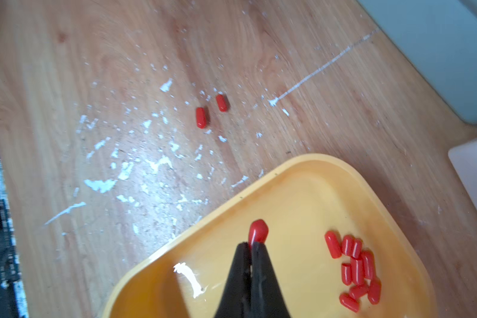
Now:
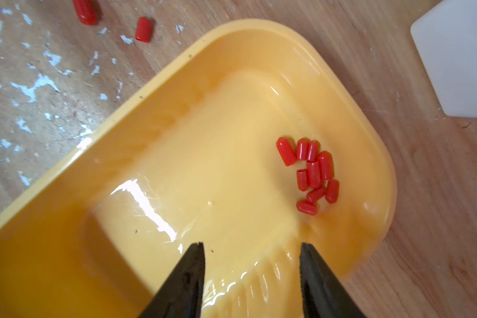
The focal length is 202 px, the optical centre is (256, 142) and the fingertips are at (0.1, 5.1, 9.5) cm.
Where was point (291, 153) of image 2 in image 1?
[337, 246]
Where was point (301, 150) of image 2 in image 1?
[346, 245]
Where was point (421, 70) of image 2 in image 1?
[462, 189]
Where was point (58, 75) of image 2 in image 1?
[174, 158]
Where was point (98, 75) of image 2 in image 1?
[199, 161]
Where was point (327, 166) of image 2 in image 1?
[370, 266]
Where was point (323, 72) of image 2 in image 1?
[368, 194]
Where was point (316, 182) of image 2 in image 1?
[359, 279]
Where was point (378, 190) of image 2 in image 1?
[420, 305]
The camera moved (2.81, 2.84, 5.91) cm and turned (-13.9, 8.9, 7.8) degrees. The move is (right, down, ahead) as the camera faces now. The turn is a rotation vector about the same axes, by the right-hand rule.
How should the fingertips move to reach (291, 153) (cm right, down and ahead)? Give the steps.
Same point in image 1: (337, 246)
Lens distortion: small, but non-square pixels can throw off triangulation
Depth by eye ≈ 18.4 cm
Right of the camera = (x - centre x) · depth / focal length = (291 - 256) · 18.4 / 202 = 3.2 cm
Down from the camera = (y - centre y) · depth / focal length = (153 - 142) · 18.4 / 202 = 1.0 cm
Offset = (right, down, depth) - fingertips = (3.2, 1.0, 18.4) - (0.1, 5.1, 9.5) = (3.1, -4.1, 8.9) cm
Between the fingers? no
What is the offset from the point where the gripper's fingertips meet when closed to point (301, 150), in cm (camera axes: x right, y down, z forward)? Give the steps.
Same point in image 1: (346, 245)
Lens distortion: small, but non-square pixels can throw off triangulation
Depth by eye ≈ 18.5 cm
Right of the camera = (x - centre x) · depth / focal length = (301 - 256) · 18.5 / 202 = 4.1 cm
Down from the camera = (y - centre y) · depth / focal length = (150 - 142) · 18.5 / 202 = 0.7 cm
Offset = (right, down, depth) - fingertips = (4.1, 0.7, 18.5) - (0.1, 5.1, 9.5) = (4.0, -4.4, 9.0) cm
Between the fingers? no
